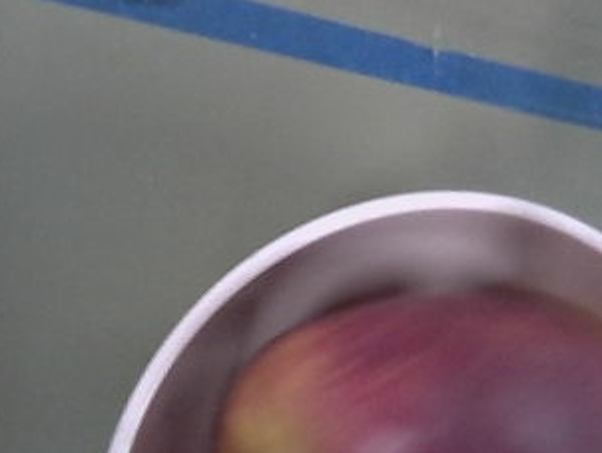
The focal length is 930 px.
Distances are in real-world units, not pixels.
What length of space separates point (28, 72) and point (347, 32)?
0.223 ft

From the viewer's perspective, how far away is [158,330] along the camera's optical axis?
0.673 ft

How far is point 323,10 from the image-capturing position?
0.679 ft

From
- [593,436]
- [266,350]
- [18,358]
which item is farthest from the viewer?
[18,358]

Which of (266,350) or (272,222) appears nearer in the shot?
(266,350)

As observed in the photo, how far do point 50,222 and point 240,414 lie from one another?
6.3cm

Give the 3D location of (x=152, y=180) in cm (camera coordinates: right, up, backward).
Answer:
(-3.2, 1.0, -20.3)

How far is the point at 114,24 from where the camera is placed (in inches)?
7.87

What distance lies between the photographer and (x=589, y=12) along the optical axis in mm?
217

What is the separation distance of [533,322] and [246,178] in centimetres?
7.5

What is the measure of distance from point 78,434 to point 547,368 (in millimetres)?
105

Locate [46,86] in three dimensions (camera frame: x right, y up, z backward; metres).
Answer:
(-0.052, 0.029, -0.198)

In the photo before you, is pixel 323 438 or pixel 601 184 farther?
pixel 601 184

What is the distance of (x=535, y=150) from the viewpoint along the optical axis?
21.7 centimetres

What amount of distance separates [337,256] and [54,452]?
0.246 feet

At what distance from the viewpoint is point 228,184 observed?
20.6cm

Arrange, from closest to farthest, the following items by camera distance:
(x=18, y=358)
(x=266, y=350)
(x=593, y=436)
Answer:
1. (x=593, y=436)
2. (x=266, y=350)
3. (x=18, y=358)

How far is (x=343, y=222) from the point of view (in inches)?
7.66

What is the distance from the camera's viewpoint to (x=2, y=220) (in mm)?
198

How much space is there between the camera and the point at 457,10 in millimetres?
212

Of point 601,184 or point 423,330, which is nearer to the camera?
point 423,330

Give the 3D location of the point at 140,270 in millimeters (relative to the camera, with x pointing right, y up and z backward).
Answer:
(-35, -10, -204)

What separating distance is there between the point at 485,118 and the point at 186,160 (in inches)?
2.70
